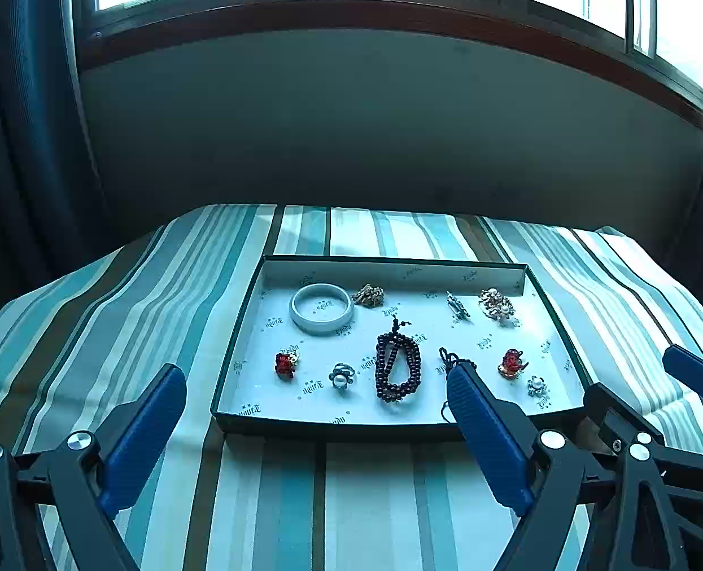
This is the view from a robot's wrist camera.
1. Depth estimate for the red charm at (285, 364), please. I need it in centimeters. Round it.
~30 centimeters
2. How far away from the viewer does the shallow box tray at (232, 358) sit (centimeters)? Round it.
~29 centimeters
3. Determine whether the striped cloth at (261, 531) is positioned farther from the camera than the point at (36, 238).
no
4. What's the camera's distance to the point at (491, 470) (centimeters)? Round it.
~8 centimeters
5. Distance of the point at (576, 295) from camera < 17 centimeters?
no
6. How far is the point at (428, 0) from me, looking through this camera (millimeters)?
~571 millimeters
